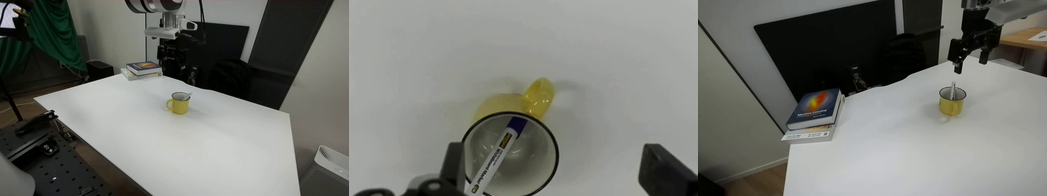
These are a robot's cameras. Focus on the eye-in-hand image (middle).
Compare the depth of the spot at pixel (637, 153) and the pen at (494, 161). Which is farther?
the spot at pixel (637, 153)
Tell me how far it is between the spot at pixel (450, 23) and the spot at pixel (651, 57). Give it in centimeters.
22.6 cm
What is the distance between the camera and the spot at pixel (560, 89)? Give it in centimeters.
38.6 cm
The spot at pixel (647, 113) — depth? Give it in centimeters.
40.1 cm
